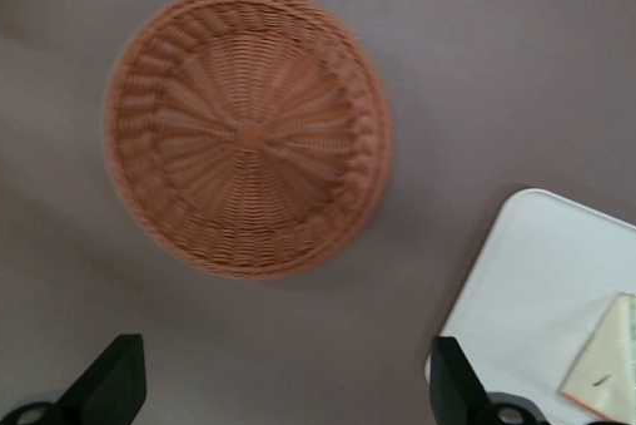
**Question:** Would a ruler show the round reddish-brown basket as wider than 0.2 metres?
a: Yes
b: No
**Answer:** a

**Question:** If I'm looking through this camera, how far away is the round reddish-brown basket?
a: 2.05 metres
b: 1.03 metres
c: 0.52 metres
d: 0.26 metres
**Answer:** c

